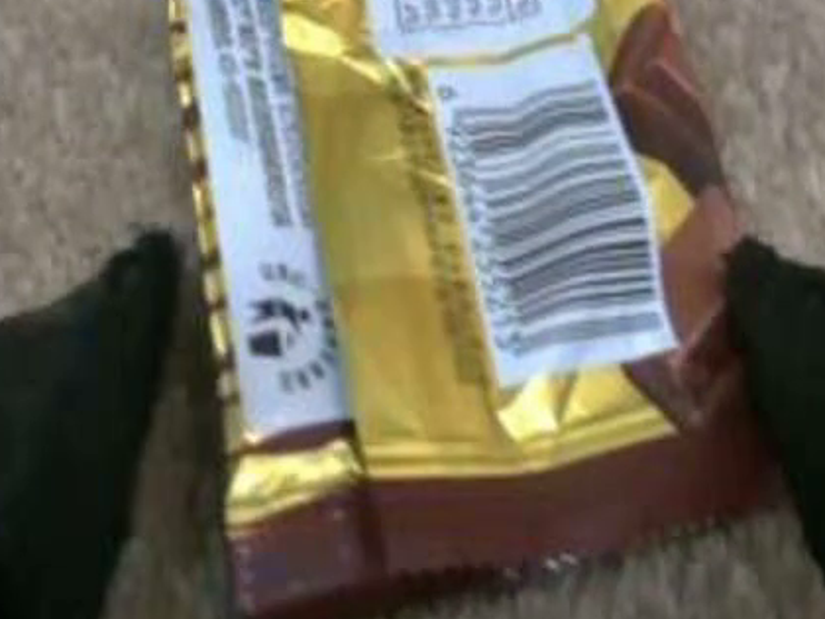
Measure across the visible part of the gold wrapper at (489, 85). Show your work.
True span ≈ 7.3 cm
Endpoints: (181, 120), (688, 63)
Span in the image = √((688 − 181)² + (120 − 63)²) = 510 px
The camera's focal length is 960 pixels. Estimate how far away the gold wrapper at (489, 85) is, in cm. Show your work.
Depth = focal length × true span / span in the image = 960 × 7.3 / 510 = 13.7 cm
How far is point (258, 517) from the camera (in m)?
0.110
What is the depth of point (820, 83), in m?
0.147
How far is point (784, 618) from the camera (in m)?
0.114
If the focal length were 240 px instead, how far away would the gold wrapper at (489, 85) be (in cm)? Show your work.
Depth = focal length × true span / span in the image = 240 × 7.3 / 510 = 3.4 cm
